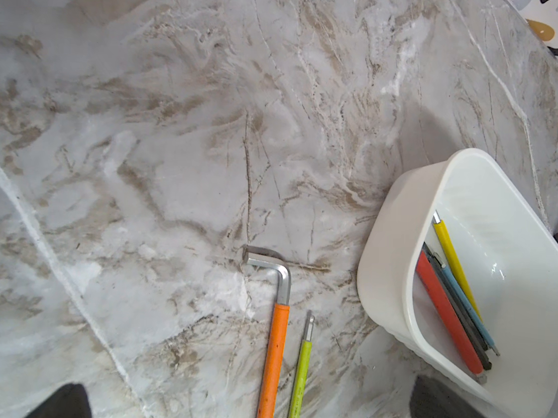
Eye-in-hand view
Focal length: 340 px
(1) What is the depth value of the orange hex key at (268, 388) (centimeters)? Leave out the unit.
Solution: 24.6
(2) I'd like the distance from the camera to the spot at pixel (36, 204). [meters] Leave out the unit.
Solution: 0.180
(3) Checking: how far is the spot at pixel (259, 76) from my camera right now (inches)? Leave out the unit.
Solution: 10.1
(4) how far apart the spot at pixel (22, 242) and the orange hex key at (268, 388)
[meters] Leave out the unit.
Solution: 0.184
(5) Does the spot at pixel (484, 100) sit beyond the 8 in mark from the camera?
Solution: Yes.
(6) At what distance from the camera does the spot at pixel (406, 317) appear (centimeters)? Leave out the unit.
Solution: 24.4
